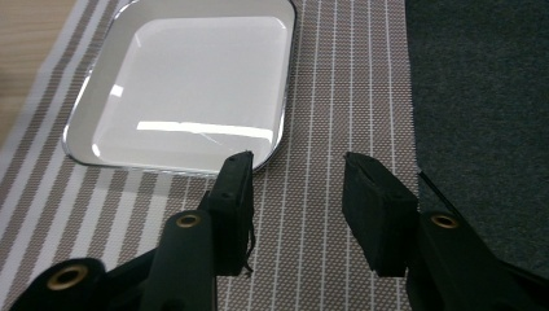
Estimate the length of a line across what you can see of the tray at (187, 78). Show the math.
Physical span ~ 14.7 cm
Opposite edges: (83, 86), (285, 86)
Span in pixels = 285 - 83 = 202 px
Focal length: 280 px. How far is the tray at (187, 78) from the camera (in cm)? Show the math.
Depth = focal length * physical span / span in pixels = 280 * 14.7 / 202 = 20.4 cm
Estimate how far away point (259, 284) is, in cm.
15.4
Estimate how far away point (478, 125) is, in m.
0.693
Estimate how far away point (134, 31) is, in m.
0.240
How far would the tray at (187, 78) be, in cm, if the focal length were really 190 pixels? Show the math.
Depth = focal length * physical span / span in pixels = 190 * 14.7 / 202 = 13.8 cm
